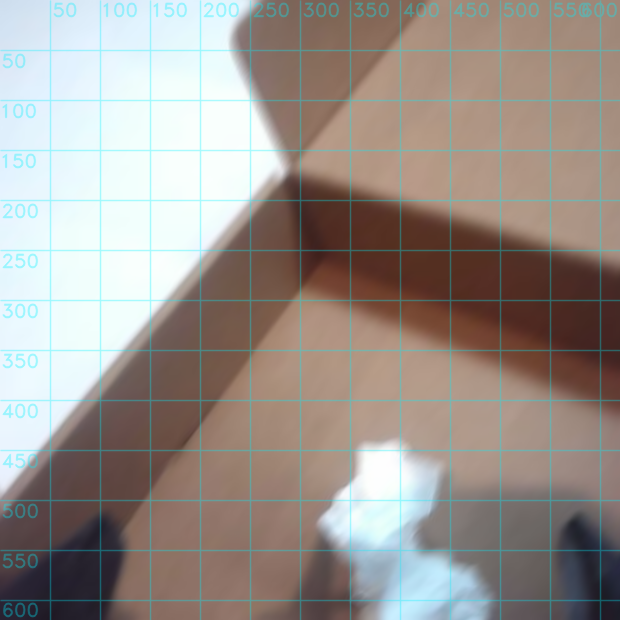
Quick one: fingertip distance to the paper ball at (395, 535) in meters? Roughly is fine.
0.10
